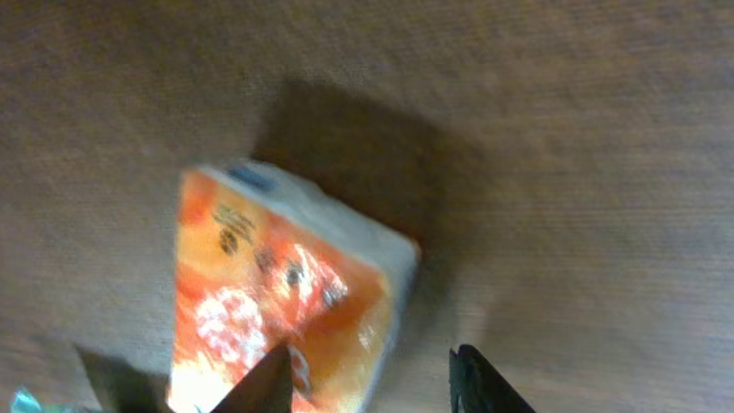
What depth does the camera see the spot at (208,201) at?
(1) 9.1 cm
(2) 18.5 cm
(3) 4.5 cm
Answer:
1
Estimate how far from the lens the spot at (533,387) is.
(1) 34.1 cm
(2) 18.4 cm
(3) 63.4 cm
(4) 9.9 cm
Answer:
4
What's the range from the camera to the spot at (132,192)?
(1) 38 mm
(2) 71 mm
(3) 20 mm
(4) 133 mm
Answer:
4
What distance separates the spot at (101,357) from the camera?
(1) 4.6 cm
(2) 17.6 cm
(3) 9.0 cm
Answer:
2
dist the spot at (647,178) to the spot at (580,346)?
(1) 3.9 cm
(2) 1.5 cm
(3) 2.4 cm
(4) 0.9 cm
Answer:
1
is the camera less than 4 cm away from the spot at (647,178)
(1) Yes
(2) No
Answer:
2
